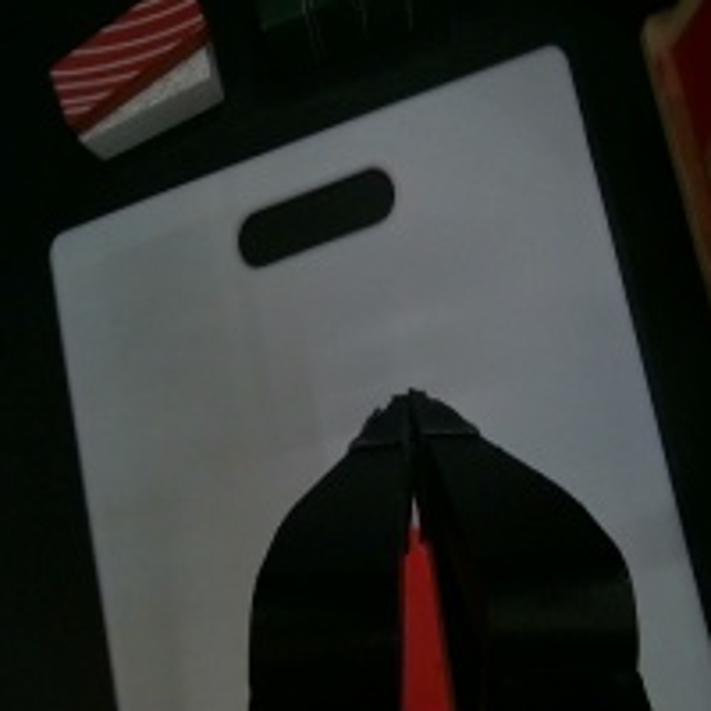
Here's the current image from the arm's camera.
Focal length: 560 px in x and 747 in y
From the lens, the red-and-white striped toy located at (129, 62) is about 0.27m away.
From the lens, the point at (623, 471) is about 0.25m away.
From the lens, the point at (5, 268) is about 0.30m away.
